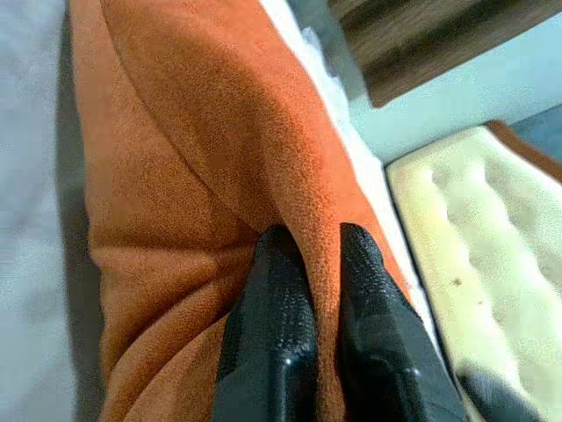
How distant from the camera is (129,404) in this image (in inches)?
3.57

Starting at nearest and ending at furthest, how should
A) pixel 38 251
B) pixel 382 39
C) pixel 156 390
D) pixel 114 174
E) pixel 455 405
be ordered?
1. pixel 455 405
2. pixel 156 390
3. pixel 114 174
4. pixel 38 251
5. pixel 382 39

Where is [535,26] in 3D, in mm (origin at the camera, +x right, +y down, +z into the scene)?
(689, -517, 973)

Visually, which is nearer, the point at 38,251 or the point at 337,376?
the point at 337,376

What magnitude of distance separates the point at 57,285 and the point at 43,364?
0.033 metres

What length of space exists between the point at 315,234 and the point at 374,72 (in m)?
1.021

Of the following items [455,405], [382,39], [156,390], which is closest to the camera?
[455,405]

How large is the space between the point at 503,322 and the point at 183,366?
110.8cm

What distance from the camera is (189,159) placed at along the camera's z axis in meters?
0.106

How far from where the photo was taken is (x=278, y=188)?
0.256 ft

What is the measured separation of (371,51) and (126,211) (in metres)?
0.950

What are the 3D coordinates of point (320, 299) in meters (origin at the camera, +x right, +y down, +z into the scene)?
(0.006, 0.016, 0.064)

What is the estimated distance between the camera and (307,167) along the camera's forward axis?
0.247 ft

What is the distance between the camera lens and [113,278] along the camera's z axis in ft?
0.374

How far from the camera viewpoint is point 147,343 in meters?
0.095

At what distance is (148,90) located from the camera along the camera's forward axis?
11.5 centimetres

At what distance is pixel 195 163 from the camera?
10.5 cm

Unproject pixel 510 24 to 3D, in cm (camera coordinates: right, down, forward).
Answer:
(56.3, -47.5, 88.0)

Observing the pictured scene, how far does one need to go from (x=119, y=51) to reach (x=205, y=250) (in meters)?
0.085

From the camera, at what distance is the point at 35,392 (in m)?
0.142

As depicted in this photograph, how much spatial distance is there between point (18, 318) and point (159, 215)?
0.089 metres

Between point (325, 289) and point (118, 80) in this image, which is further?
point (118, 80)

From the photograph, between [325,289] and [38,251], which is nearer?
[325,289]
